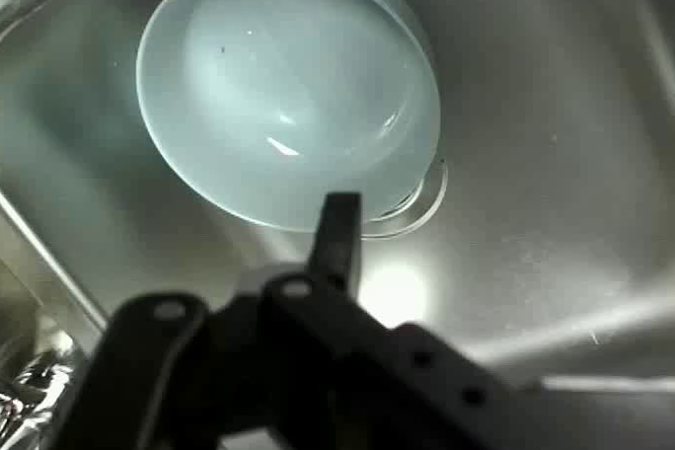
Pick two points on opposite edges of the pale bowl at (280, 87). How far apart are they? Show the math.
Physical size ≈ 18.1 cm
Opposite edges: (141, 113), (436, 83)
Apparent size = √((436 − 141)² + (113 − 83)²) = 297 px
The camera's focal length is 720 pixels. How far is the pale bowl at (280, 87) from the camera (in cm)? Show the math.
Depth = focal length × physical size ÷ apparent size = 720 × 18.1 ÷ 297 = 43.9 cm
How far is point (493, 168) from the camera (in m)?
0.495
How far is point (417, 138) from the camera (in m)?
0.456
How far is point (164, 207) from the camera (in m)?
0.512
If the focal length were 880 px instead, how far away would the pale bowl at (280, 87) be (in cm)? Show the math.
Depth = focal length × physical size ÷ apparent size = 880 × 18.1 ÷ 297 = 53.6 cm
